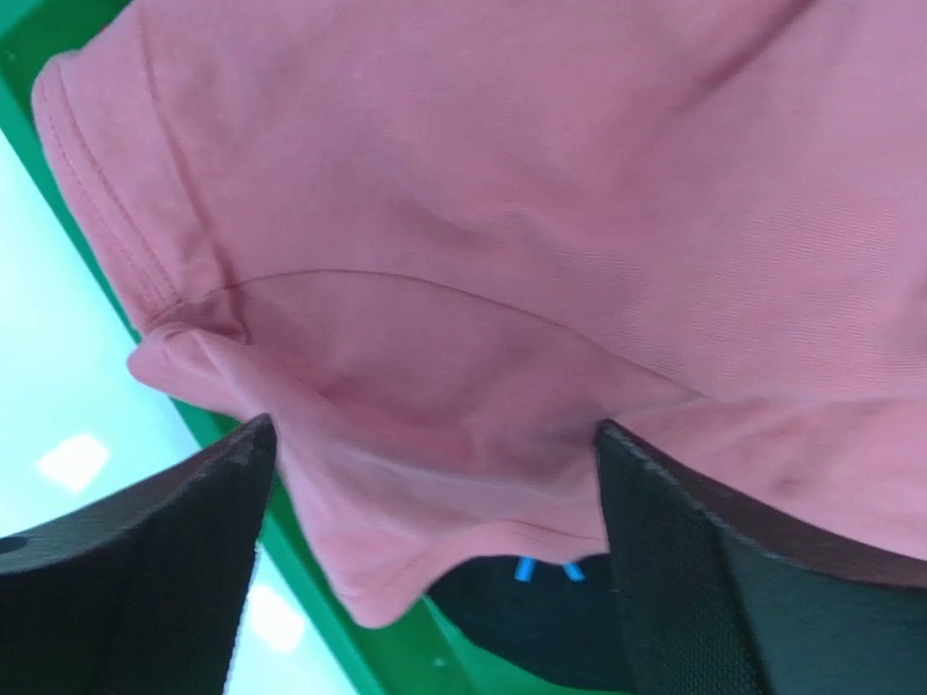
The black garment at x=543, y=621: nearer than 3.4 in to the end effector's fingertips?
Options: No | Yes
No
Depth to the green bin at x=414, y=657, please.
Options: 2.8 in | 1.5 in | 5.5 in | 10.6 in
10.6 in
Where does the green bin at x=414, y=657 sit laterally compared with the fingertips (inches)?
left 0.4 in
